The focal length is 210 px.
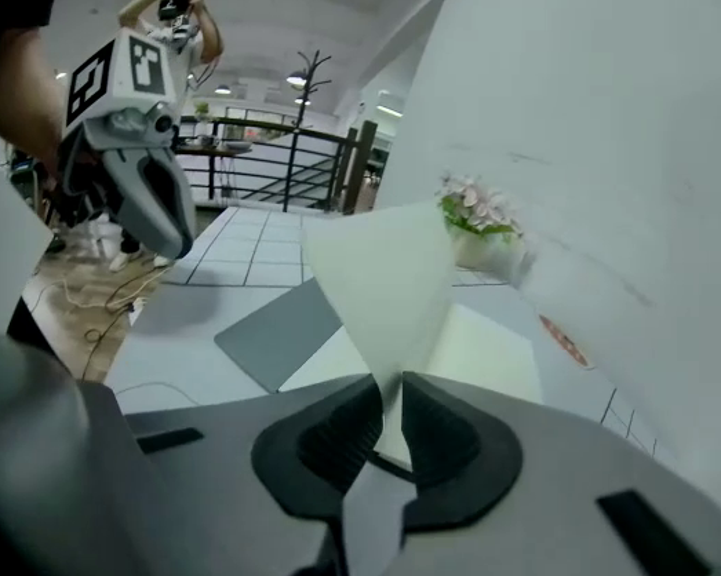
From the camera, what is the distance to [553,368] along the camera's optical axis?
210 mm

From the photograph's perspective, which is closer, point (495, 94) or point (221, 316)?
point (221, 316)

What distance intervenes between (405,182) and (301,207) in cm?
192.8

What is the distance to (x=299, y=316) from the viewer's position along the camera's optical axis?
21.7 centimetres

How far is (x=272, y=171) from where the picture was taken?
211.6cm

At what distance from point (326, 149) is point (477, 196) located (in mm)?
2484

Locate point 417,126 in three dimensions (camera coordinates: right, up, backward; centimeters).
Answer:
(27.0, 84.5, -86.6)

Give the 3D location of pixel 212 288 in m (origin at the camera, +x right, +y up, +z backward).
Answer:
(-0.170, -0.003, -0.219)

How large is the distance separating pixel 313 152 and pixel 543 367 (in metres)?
2.624

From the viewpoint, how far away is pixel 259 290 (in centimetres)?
23.6

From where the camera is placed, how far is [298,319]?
0.213 metres

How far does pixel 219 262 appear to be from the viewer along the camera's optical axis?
25.7 cm

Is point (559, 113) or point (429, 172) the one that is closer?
point (559, 113)

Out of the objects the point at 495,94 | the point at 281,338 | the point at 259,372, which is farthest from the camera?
the point at 495,94

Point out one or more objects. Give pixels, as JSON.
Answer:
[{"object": "pale page", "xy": [378, 272]}]

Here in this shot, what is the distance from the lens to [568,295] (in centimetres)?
28.1

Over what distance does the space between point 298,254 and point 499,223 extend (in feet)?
1.182

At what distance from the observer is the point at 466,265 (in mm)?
413
